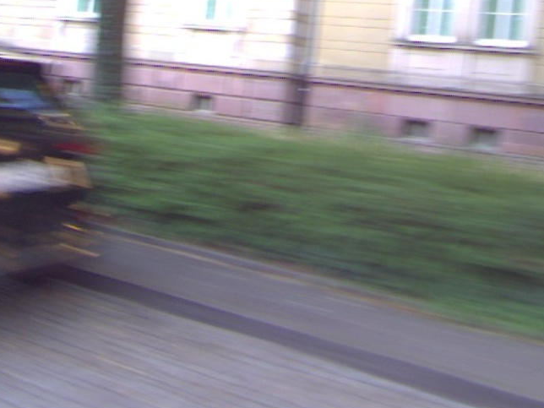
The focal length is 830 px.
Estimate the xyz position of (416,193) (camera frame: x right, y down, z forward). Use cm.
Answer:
(103, -7, 585)

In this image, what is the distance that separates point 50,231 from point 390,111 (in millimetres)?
15617

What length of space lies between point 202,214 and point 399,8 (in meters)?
14.2

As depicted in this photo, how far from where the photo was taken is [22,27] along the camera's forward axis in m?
27.1

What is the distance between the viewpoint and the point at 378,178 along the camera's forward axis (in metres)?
6.50

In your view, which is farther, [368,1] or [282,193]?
[368,1]

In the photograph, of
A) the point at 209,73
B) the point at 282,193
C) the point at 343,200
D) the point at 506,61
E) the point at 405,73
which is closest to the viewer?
the point at 343,200

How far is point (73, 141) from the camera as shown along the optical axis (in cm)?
511

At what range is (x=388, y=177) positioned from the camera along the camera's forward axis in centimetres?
668

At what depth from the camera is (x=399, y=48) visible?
19738mm

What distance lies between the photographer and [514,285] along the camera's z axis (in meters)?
5.51

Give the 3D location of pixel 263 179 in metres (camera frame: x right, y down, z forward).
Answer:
(-0.05, -0.19, 6.60)

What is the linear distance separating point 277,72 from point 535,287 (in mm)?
16074

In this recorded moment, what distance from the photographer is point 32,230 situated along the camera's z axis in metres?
4.94

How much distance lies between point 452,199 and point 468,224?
0.44m

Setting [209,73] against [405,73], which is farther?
[209,73]

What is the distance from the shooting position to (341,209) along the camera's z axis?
612 centimetres

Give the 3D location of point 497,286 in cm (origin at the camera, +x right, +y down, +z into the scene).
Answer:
(150, 53, 545)

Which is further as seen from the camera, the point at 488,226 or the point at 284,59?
the point at 284,59

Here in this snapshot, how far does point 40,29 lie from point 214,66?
727cm

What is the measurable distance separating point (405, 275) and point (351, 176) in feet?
3.04

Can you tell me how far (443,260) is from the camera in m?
5.73

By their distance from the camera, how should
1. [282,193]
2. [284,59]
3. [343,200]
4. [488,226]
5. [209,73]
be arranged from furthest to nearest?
[209,73]
[284,59]
[282,193]
[343,200]
[488,226]
